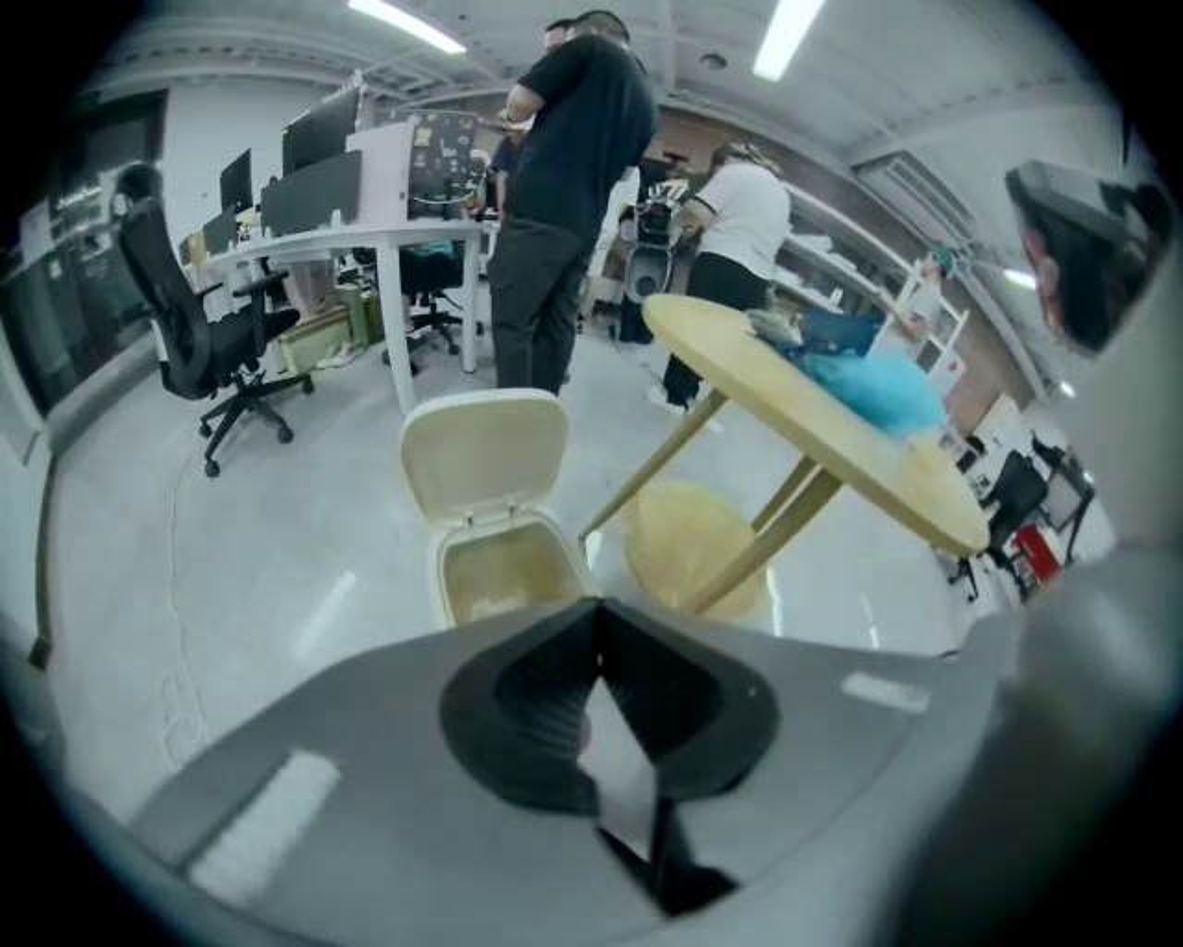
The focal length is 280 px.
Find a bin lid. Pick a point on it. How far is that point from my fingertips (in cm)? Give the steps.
Where the fingertips would meet: at (613, 588), depth ≈ 11.0 cm
Bin lid: at (477, 455), depth ≈ 28.9 cm
Forward = object depth - fingertip depth = 28.9 - 11.0 = 17.9 cm
Right of the fingertips ≈ -13.5 cm
Down from the fingertips ≈ -5.8 cm
Total distance = √(forward² + right² + down²) = √(17.9² + (-13.5)² + (-5.8)²) = 23.2 cm
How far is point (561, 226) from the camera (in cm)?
67.2
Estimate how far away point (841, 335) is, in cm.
22.4
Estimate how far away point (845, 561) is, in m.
1.05
